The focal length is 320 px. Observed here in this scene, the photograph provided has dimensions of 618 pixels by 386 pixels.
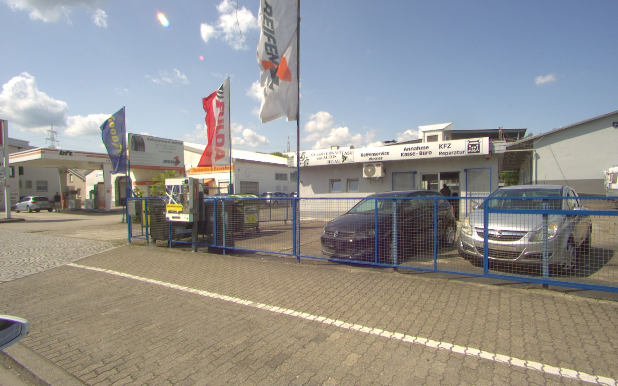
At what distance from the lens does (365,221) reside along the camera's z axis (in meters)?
5.59

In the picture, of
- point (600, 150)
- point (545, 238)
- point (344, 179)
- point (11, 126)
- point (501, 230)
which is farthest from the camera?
point (600, 150)

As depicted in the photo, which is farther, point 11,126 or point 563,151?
point 563,151

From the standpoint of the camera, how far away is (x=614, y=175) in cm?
2062

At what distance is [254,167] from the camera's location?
32.3m

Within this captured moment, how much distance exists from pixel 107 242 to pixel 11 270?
3324 mm

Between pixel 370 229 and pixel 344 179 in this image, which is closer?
pixel 370 229

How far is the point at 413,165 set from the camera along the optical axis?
46.7ft

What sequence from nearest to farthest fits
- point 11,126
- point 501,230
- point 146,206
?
point 501,230, point 146,206, point 11,126

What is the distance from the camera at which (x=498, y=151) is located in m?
12.1

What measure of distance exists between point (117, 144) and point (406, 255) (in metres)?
16.6

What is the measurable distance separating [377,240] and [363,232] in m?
0.31

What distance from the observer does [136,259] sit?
22.9 feet

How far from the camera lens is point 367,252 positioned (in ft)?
20.1

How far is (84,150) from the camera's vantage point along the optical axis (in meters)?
26.2

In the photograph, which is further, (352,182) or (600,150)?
(600,150)

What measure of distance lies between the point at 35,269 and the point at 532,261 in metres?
9.05

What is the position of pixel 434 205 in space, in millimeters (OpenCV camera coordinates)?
(1915, 96, 4826)

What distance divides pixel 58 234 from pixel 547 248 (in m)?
14.7

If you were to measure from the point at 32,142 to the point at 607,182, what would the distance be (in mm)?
80161

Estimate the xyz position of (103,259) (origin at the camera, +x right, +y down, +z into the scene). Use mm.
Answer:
(-4735, 1333, 7279)

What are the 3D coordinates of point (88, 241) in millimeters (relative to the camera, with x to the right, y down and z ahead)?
(-6941, 1283, 9934)

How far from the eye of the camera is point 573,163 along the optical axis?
26.4 meters
